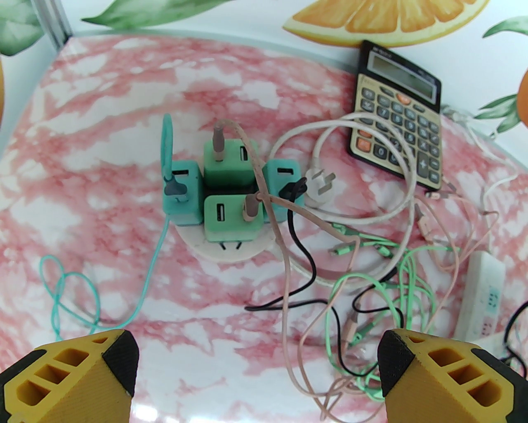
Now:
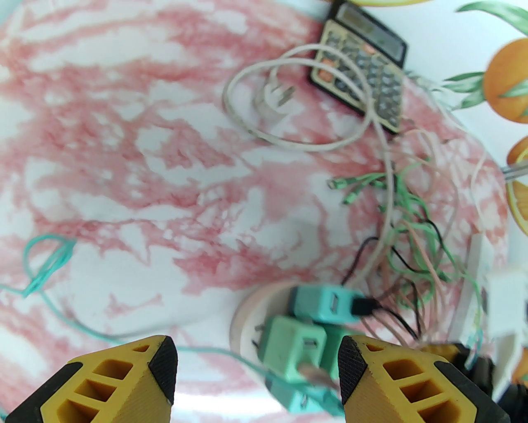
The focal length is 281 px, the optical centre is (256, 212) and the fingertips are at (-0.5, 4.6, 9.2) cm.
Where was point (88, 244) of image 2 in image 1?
[156, 340]
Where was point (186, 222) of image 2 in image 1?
[243, 317]
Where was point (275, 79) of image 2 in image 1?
[315, 162]
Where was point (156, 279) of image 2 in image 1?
[219, 366]
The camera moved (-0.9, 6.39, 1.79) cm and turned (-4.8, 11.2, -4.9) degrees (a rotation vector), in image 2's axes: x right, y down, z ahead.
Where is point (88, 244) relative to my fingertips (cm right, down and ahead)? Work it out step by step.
In image 1: (156, 340)
Lens distortion: too large to triangulate
Depth by eye ≈ 19.4 cm
Right of the camera ≈ -13.6 cm
Down from the camera ≈ 2.6 cm
Offset = (right, down, depth) - fingertips = (-13.6, 2.6, 19.4) - (-0.5, 4.6, 9.2) = (-13.1, -2.0, 10.2) cm
Is that point where the fingertips would close? no
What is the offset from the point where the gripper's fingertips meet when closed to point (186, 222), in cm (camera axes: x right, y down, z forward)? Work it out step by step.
In image 1: (243, 317)
Lens distortion: too large to triangulate
Depth by eye ≈ 22.5 cm
Right of the camera = (x - centre x) · depth / focal length = (186 - 256) · 22.5 / 281 = -5.6 cm
Down from the camera = (y - centre y) · depth / focal length = (222 - 212) · 22.5 / 281 = 0.8 cm
Offset = (right, down, depth) - fingertips = (-5.6, 0.8, 22.5) - (-0.5, 4.6, 9.2) = (-5.1, -3.8, 13.3) cm
Is that point where the fingertips would close? no
